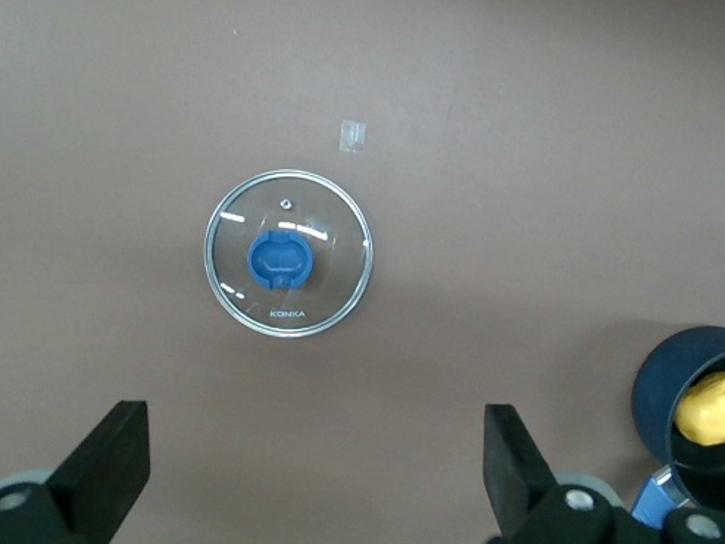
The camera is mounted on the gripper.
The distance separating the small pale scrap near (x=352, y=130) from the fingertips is 44 centimeters.
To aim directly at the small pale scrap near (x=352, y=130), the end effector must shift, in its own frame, up.
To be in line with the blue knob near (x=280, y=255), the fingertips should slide 6 centimeters left.
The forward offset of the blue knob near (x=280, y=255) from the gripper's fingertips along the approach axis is 37 centimeters.
